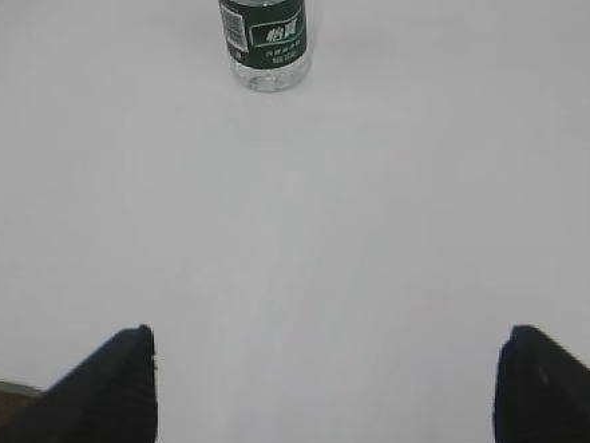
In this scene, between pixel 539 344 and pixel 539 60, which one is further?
pixel 539 60

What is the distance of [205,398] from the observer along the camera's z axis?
0.352 meters

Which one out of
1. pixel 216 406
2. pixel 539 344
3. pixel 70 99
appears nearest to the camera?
pixel 539 344

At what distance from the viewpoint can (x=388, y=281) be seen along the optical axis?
1.271 feet

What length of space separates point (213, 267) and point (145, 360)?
11.25 inches

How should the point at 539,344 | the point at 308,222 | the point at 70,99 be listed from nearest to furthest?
the point at 539,344 → the point at 308,222 → the point at 70,99

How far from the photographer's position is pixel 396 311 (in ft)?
1.231

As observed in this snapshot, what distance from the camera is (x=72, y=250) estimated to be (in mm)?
409

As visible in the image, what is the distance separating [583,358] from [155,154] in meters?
0.297

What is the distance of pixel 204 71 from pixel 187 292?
19.1cm

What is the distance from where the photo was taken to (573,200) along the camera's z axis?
41.6cm

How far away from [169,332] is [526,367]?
0.295 metres

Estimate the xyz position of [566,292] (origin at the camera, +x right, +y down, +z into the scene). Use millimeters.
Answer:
(158, 41, 377)

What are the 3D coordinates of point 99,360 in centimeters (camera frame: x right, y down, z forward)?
(-3.0, 2.1, 10.4)

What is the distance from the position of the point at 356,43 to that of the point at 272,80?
8.4cm

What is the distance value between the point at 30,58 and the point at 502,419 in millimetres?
491

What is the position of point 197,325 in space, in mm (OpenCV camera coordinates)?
(-55, 59, 376)

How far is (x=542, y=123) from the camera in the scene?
45.6cm

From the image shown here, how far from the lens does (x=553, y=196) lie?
419 mm

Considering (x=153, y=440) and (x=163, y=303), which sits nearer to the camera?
(x=153, y=440)

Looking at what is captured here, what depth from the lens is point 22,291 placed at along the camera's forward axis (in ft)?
1.294

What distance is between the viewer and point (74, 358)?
1.208ft

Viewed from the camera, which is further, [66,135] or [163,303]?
[66,135]
